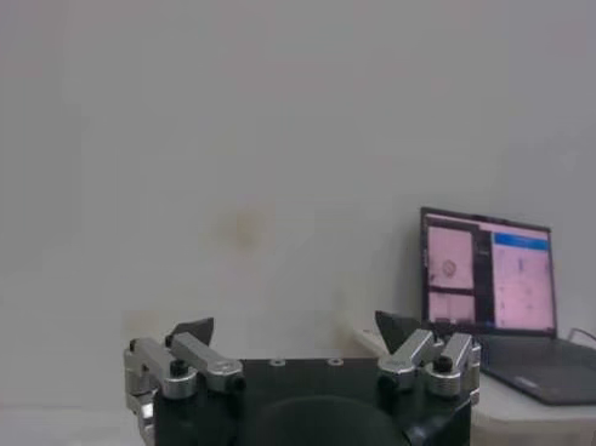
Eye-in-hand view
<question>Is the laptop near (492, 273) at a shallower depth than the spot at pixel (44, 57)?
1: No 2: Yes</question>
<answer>1</answer>
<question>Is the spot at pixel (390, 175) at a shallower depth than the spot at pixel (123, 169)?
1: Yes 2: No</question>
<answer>2</answer>
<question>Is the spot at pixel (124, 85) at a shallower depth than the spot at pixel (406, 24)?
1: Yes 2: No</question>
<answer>1</answer>
